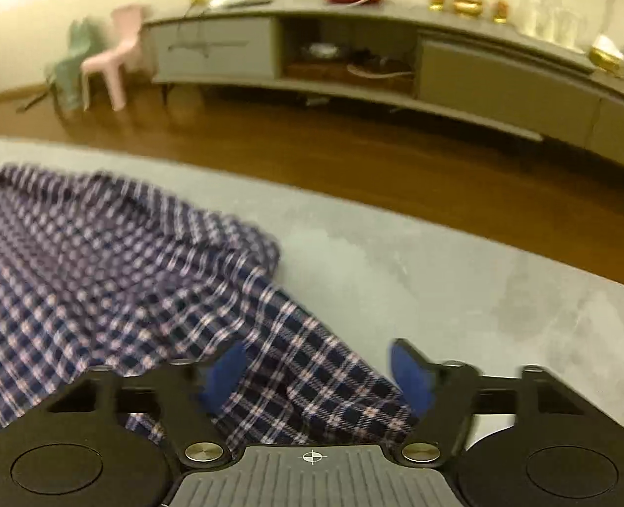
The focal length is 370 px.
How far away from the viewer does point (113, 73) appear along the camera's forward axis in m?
1.463

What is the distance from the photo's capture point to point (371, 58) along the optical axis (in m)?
1.140

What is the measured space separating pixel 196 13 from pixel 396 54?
737 millimetres

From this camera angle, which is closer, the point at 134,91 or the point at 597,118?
the point at 597,118

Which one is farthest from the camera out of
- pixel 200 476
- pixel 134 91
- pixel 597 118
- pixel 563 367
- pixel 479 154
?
pixel 134 91

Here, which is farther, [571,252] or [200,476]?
[571,252]

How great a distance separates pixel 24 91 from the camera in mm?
2192

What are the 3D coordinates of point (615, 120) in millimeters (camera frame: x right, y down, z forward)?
(854, -391, 730)

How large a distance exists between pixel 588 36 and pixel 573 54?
19.5 centimetres

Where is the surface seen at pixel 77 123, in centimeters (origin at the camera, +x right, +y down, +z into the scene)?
(-123.6, -70.4, 158.1)

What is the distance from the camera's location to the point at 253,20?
3.374 feet

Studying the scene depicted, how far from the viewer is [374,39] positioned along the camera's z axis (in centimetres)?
111.4

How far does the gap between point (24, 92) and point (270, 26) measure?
2.656 metres

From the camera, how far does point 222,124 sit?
4.360 ft

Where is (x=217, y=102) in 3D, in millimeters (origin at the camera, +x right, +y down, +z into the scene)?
(-410, -662, 1485)

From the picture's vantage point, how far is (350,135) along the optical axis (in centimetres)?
120.6

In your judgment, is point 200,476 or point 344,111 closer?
point 200,476

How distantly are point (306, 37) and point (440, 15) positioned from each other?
48.9 cm

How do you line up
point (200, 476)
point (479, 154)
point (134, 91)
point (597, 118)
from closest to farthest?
point (200, 476) → point (597, 118) → point (479, 154) → point (134, 91)

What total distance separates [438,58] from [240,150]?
2.273 feet

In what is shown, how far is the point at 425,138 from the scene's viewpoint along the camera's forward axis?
1176 millimetres

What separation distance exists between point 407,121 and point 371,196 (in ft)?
1.486

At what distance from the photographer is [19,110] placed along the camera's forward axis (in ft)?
6.627
